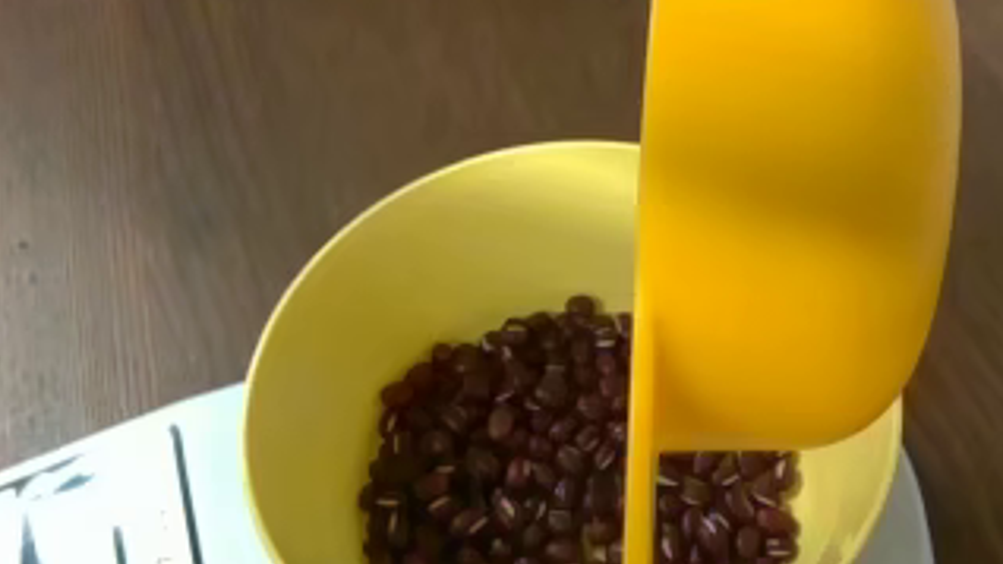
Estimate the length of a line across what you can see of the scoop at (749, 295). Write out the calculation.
True size ≈ 3.1 cm
Edge pixels: (637, 291), (933, 304)
Apparent size = √((933 − 637)² + (304 − 291)²) = 296 px
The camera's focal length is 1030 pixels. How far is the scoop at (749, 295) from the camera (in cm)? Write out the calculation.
Distance from the camera = focal length × true size ÷ apparent size = 1030 × 3.1 ÷ 296 = 10.8 cm
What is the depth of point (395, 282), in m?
0.218
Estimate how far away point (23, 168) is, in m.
0.329
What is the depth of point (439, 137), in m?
0.339
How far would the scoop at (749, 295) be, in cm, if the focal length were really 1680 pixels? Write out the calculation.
Distance from the camera = focal length × true size ÷ apparent size = 1680 × 3.1 ÷ 296 = 17.6 cm
